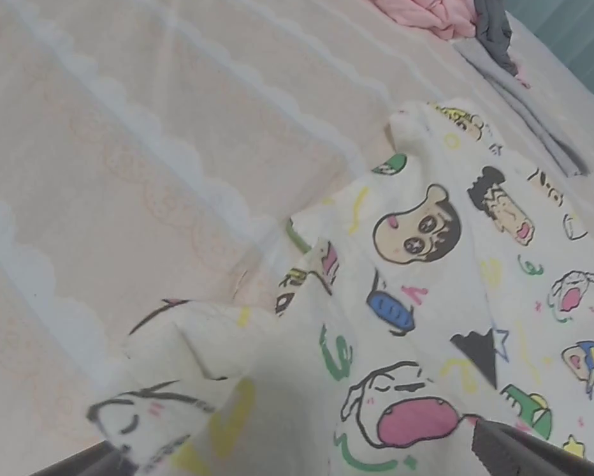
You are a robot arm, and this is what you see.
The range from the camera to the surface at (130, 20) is 18.6 centimetres.
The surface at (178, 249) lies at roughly 12.7 centimetres from the camera.
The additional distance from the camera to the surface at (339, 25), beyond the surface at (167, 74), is 10.2 centimetres.
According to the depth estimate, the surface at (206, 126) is 16.1 centimetres from the camera.
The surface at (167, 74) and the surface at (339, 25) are 18.0 centimetres apart.
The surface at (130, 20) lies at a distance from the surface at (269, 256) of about 18.8 centimetres.
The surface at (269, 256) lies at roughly 13.8 centimetres from the camera.
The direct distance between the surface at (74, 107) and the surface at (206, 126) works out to 6.7 centimetres.
